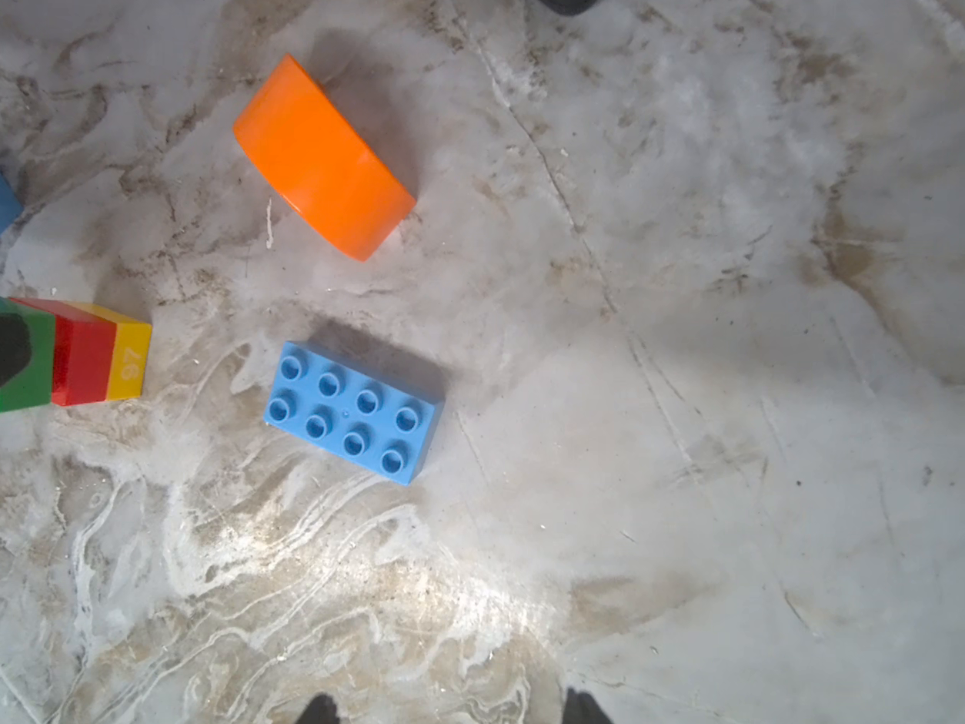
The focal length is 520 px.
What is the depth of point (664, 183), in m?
0.19
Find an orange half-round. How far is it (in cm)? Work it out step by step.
Position in the image: (299, 142)
Edge pixels: (282, 195), (355, 132)
Apparent size = √((355 - 282)² + (195 - 132)²) = 96 px
Physical size ≈ 3.1 cm
Depth = focal length × physical size / apparent size = 520 × 3.1 / 96 = 16.8 cm
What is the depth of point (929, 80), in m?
0.17
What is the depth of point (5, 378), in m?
0.17
